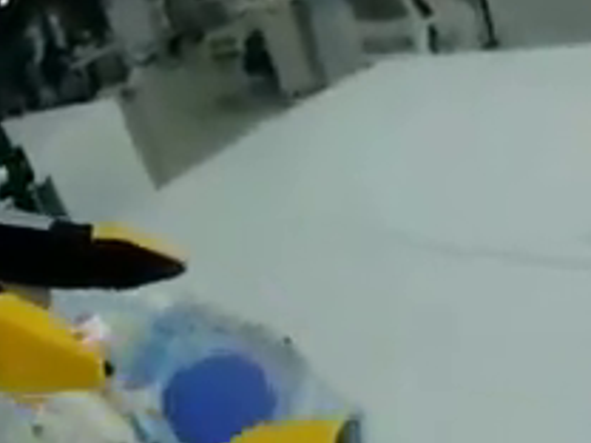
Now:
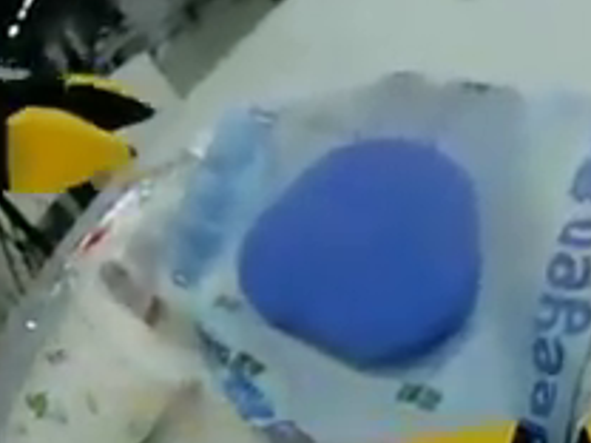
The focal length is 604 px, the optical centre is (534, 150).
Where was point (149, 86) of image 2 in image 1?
[113, 133]
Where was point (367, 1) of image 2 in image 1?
[290, 192]
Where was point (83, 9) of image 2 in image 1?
[74, 5]
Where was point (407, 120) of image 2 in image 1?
[259, 355]
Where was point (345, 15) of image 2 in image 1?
[271, 198]
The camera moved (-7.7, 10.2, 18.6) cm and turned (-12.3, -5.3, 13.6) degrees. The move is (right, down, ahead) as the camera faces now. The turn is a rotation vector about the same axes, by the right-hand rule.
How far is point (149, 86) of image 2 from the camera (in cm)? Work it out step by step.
Same point in image 1: (113, 133)
Lens distortion: too large to triangulate
Depth by eye ≈ 176.7 cm
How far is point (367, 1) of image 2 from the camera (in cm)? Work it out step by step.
Same point in image 1: (290, 192)
Lens distortion: too large to triangulate
Depth by eye ≈ 54.0 cm
